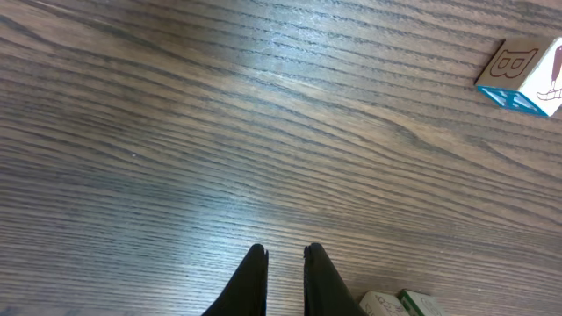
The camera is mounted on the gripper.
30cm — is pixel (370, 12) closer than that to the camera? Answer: Yes.
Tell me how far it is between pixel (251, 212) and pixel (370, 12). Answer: 12.7cm.
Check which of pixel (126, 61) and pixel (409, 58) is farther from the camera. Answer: Pixel (409, 58).
